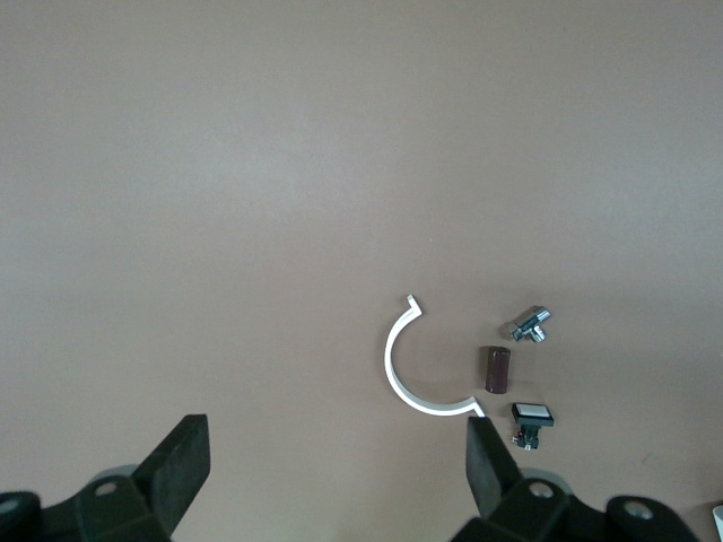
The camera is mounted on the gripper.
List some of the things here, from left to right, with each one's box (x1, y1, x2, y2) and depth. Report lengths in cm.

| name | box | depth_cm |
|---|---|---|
| white curved plastic part | [384, 295, 485, 417] | 61.6 |
| dark brown cylinder | [486, 347, 511, 394] | 59.9 |

